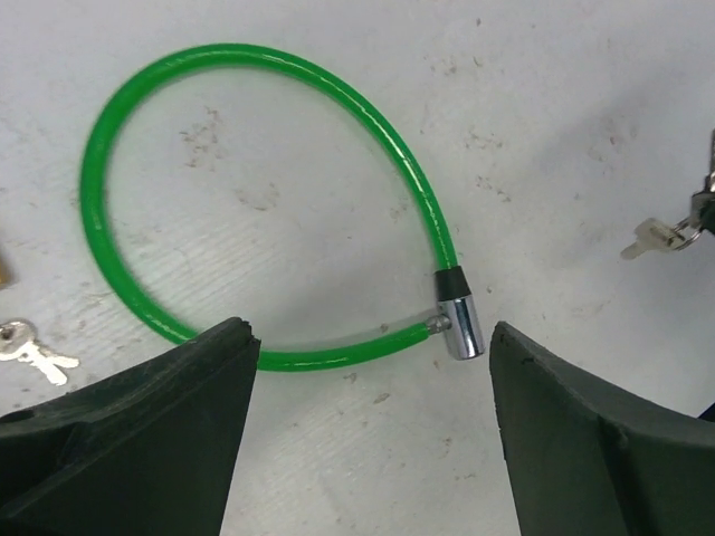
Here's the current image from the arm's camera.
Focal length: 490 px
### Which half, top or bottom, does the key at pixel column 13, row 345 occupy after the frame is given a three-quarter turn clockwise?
bottom

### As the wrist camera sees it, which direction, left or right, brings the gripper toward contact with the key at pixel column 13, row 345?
left

